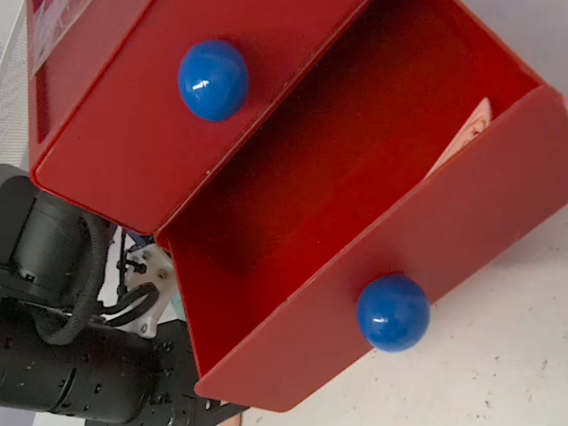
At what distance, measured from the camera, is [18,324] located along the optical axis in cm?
28.4

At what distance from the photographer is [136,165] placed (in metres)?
0.271

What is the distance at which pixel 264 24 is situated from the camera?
25.0cm

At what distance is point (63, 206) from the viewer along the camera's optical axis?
273 mm

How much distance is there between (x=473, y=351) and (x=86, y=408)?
23.4 cm

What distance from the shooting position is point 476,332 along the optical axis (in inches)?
12.47

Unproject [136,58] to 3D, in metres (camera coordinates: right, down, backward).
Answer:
(-0.064, -0.059, -0.240)

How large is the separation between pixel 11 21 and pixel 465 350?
1.842ft

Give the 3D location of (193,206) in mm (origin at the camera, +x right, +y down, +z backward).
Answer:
(-60, -2, -354)

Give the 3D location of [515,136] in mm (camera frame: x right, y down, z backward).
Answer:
(80, -23, -200)

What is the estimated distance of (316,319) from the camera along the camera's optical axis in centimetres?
23.6

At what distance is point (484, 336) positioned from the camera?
313 millimetres

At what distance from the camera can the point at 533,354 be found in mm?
292

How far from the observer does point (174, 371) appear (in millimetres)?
336

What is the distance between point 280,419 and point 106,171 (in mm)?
216
